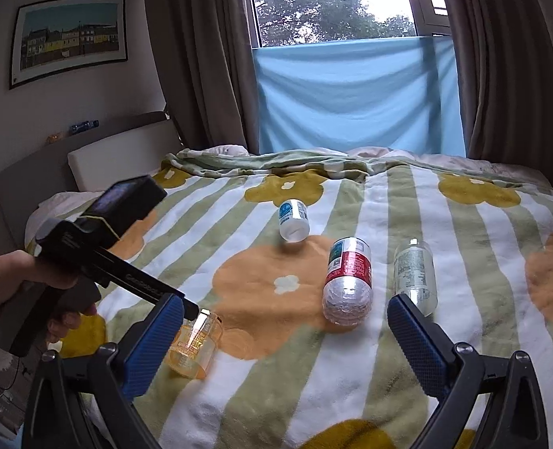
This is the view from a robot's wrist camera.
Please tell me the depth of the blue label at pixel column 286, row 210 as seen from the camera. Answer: 0.504 metres
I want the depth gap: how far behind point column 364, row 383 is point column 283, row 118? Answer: 1.039 metres
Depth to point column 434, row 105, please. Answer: 0.896 metres
